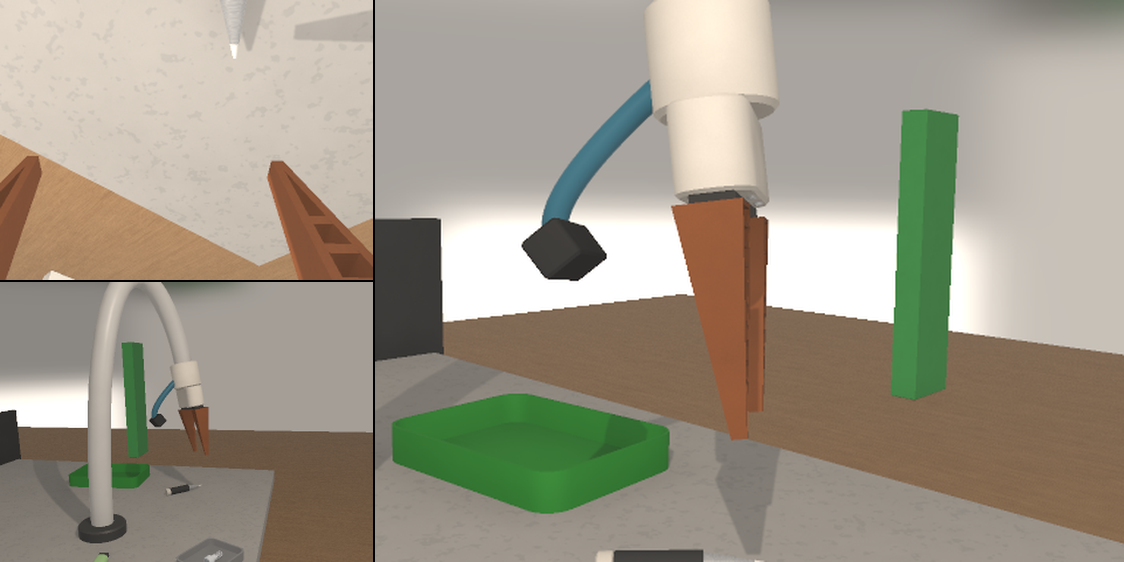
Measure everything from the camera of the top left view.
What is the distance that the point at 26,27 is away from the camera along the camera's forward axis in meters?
0.188

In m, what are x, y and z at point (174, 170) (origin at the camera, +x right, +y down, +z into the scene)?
(-0.011, 0.023, 0.273)

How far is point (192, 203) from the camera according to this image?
0.302 m

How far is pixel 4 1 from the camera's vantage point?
17.8 centimetres

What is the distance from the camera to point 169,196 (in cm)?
29.8

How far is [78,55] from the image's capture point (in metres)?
0.201

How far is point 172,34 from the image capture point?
0.619 feet

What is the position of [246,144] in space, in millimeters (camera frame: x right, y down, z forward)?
(41, 3, 248)

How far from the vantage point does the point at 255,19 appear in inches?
7.13

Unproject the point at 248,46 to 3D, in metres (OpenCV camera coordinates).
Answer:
(0.034, -0.053, 0.193)

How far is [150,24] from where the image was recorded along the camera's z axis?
0.607 feet

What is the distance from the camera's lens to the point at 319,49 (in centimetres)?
19.3
